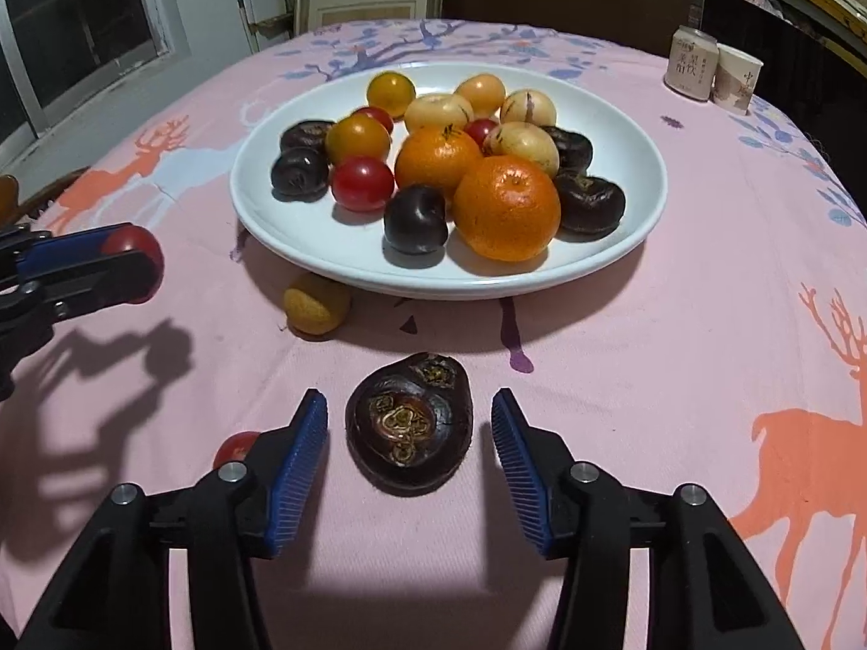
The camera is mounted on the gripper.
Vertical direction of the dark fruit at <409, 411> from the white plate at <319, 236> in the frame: down
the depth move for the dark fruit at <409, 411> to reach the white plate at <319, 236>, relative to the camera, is farther
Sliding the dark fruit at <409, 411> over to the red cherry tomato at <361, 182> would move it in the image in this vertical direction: up.
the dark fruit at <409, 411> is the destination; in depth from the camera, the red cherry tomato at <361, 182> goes closer
